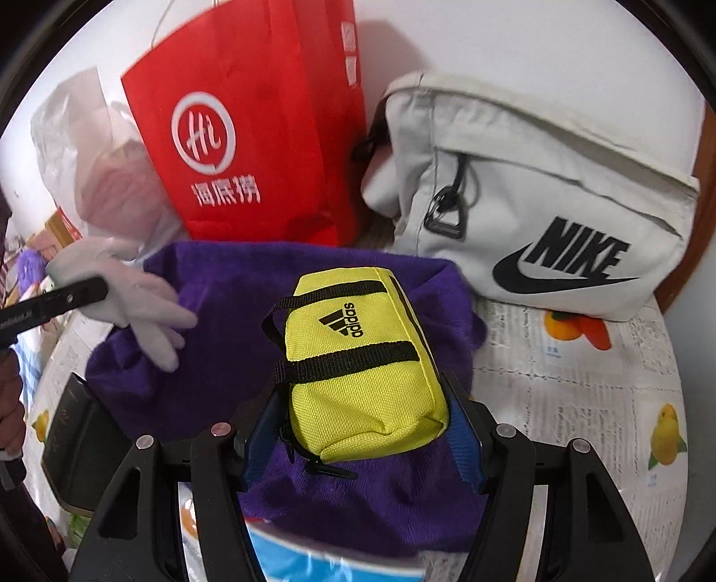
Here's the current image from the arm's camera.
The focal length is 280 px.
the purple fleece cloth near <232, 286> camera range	26 cm
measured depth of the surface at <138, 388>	18 cm
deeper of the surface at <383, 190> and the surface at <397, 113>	the surface at <383, 190>
